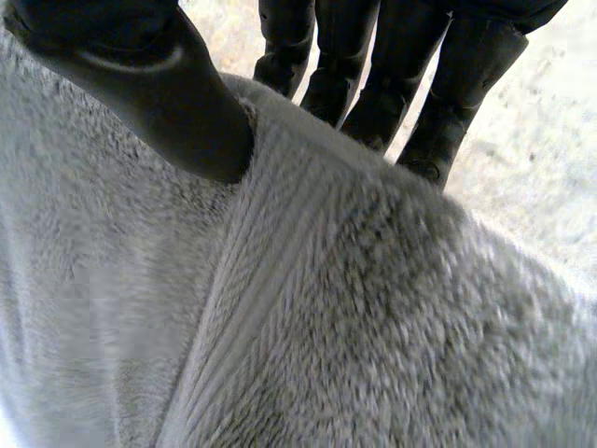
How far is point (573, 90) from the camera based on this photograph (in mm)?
604

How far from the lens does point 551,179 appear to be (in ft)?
2.00

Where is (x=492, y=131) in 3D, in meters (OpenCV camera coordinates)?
(0.347, -0.158, 0.644)

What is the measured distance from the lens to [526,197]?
62.3 centimetres

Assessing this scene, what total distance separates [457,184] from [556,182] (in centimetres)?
15.3

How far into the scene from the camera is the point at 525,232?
2.032ft

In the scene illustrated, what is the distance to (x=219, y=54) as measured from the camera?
83.9cm

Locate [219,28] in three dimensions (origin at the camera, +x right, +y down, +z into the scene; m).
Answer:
(-0.174, -0.442, 0.839)

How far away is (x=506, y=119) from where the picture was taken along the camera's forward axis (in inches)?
25.04

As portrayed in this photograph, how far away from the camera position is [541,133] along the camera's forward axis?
2.027 feet

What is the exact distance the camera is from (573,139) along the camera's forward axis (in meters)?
0.60

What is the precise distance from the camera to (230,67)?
828 millimetres

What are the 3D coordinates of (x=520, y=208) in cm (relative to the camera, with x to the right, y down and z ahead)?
(38.5, -2.1, 62.5)
